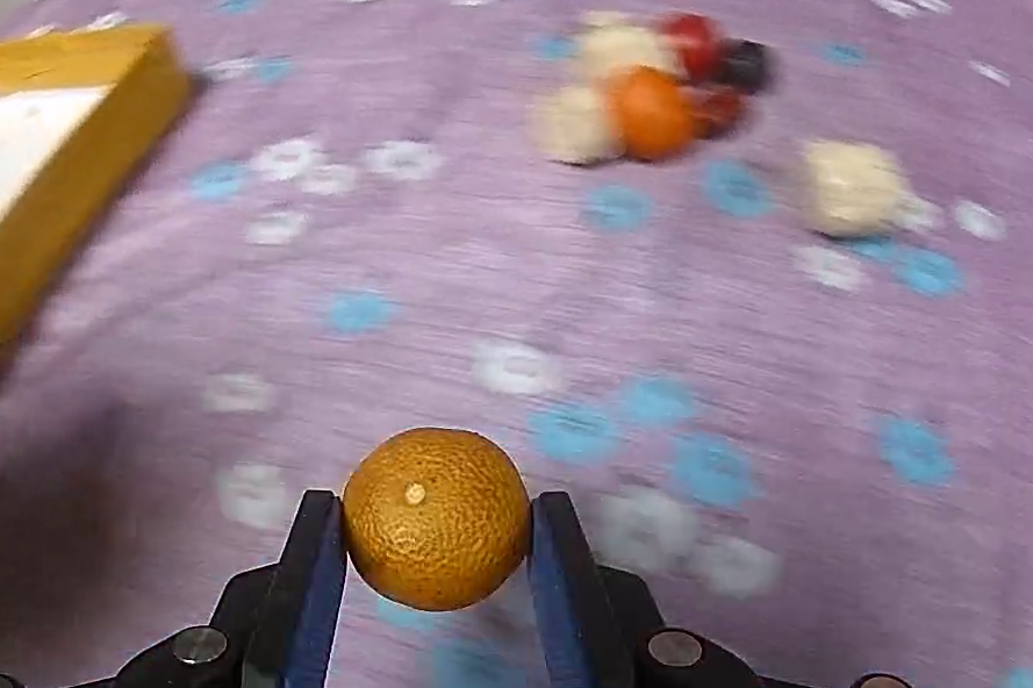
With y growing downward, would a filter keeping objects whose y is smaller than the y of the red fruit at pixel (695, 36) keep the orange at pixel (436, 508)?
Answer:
No.
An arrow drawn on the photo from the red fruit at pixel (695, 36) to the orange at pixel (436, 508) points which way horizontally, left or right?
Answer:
Left.
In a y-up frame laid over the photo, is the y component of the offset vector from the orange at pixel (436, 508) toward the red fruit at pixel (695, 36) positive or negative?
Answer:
Positive.
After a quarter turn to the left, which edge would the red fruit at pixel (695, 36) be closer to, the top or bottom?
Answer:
Top.
